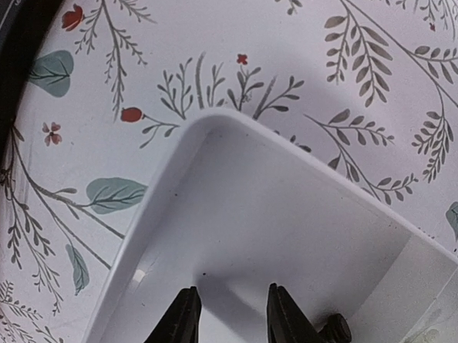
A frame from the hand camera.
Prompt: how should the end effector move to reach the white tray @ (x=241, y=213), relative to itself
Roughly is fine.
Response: right: 0.00 meters, up: 0.03 meters, forward: 0.01 meters

